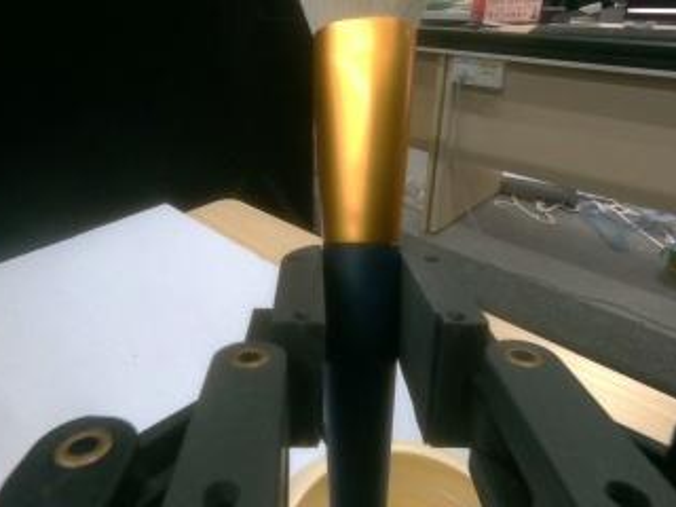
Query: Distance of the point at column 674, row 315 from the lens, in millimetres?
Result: 1625 mm
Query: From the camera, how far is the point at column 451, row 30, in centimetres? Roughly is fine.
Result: 108 cm
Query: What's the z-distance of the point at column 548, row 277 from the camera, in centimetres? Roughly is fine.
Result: 181 cm
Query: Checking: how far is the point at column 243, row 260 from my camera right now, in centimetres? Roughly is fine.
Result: 48 cm
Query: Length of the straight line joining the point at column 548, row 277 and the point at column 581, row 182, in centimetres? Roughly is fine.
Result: 41 cm
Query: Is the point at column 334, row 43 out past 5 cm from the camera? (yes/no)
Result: yes
